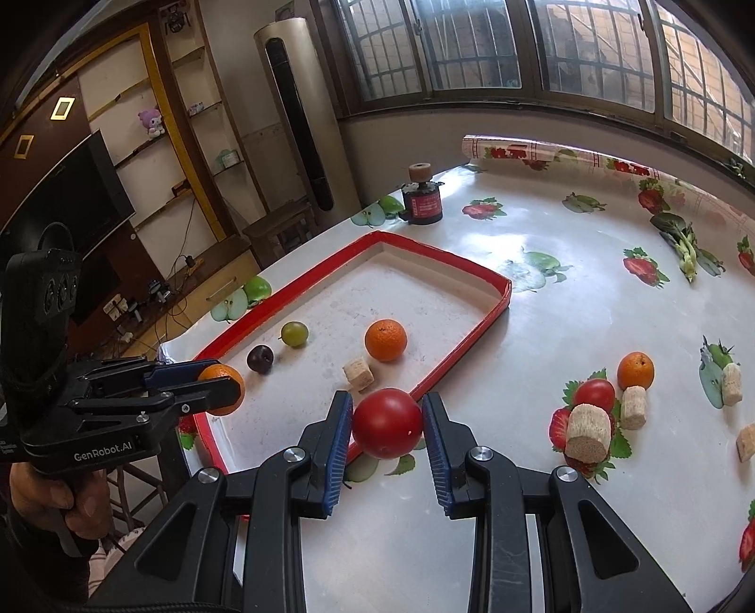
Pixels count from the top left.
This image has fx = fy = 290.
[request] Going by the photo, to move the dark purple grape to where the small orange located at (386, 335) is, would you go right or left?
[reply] right
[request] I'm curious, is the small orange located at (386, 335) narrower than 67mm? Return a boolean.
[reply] true
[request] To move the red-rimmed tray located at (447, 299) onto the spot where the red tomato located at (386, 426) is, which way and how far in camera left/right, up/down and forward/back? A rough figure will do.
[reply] 64mm left, 67mm down and 187mm back
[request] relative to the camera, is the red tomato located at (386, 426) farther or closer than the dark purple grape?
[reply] closer
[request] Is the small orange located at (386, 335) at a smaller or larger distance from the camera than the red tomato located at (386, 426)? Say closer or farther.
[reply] farther
